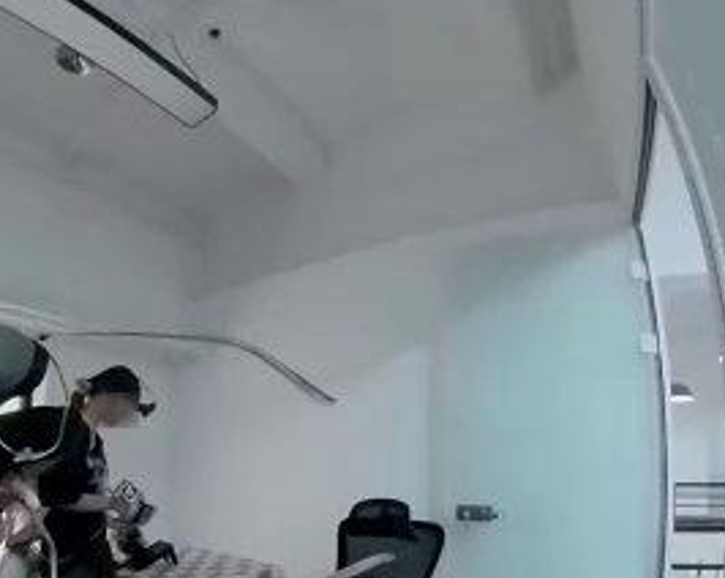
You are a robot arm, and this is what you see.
Compared with pixel x=707, y=314, is pixel x=77, y=143 closer to the camera?
A: No B: Yes
-> A
Pixel x=382, y=355 — depth?
A: 2.4 m B: 4.1 m C: 1.4 m
-> A
Between pixel x=279, y=271 and pixel x=254, y=200, what's closest to the camera?
A: pixel x=254, y=200 B: pixel x=279, y=271
-> B
From the camera, how far is pixel x=50, y=132?
A: 0.6 m B: 2.9 m C: 1.3 m D: 6.4 m
-> B
How far away from the viewer does pixel x=333, y=437 sit?
A: 1.2 m B: 0.3 m C: 2.3 m D: 0.6 m
-> C
